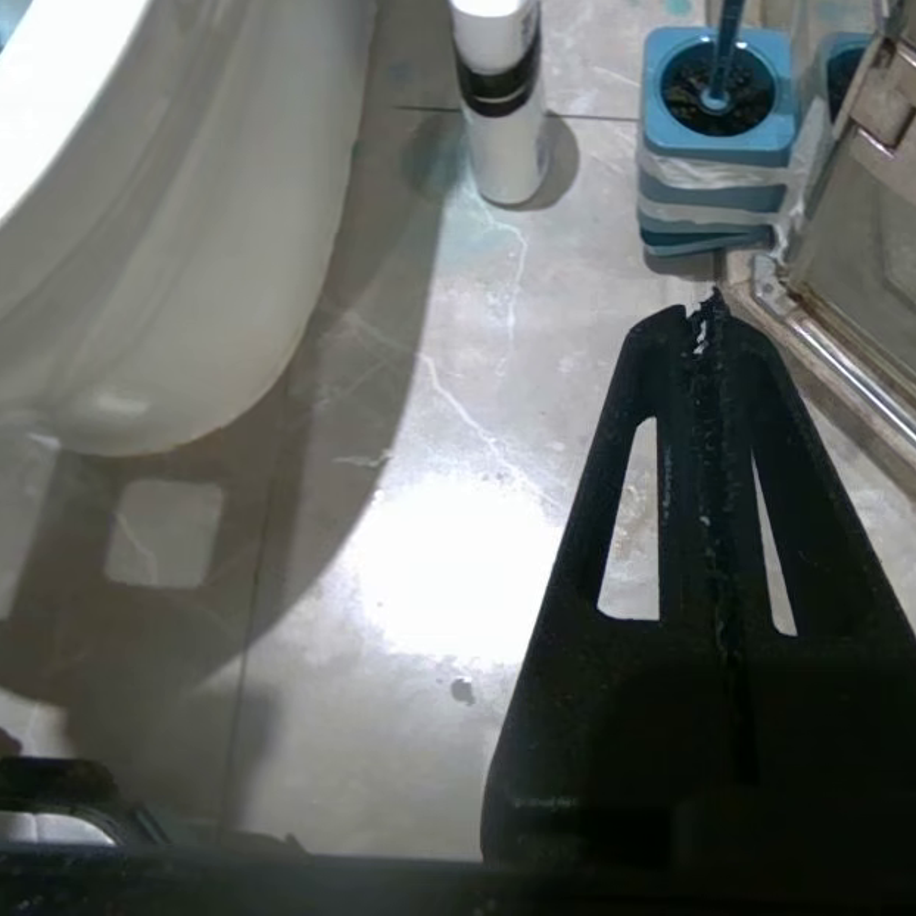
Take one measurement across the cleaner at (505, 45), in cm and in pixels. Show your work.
Physical size ≈ 5.5 cm
Opposite edges: (455, 52), (539, 41)
Size in the image = √((539 - 455)² + (52 - 41)²) = 85 px
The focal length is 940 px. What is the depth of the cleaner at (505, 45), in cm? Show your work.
Depth = focal length · physical size / size in the image = 940 · 5.5 / 85 = 60.8 cm
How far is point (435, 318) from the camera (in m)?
0.75
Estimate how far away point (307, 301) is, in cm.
73.2
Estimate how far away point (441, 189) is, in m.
0.78
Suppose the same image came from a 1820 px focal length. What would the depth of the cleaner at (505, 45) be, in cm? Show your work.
Depth = focal length · physical size / size in the image = 1820 · 5.5 / 85 = 117.8 cm
